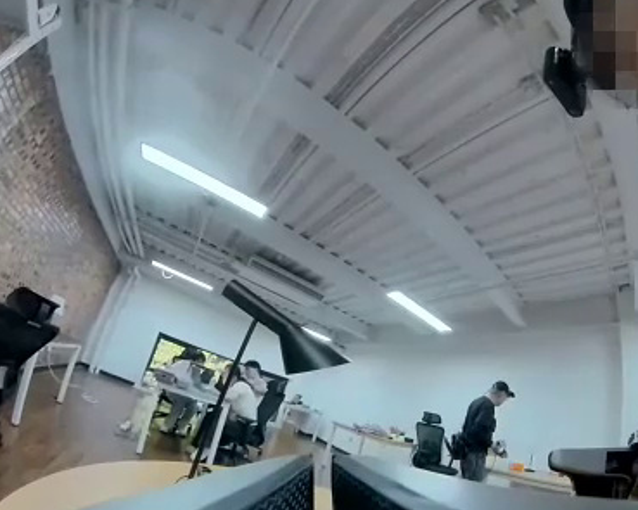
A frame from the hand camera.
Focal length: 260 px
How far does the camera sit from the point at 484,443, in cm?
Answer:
About 184.0cm.
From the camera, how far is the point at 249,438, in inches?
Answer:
About 88.5in from the camera.
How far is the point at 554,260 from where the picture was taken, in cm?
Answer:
Roughly 229.5cm.
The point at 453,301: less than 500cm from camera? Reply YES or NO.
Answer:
YES
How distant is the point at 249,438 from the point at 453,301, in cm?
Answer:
Somewhere around 334.0cm.
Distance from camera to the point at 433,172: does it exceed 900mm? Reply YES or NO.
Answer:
YES
